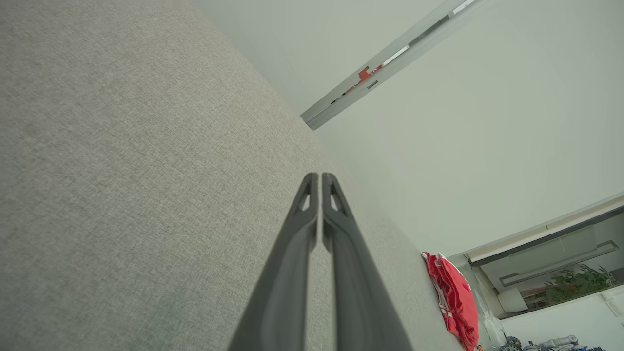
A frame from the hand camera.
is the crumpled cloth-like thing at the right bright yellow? no, the crumpled cloth-like thing at the right is red.
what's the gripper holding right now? it isn't holding anything.
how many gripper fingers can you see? two fingers
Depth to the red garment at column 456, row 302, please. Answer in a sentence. I'd say 0.518 metres.
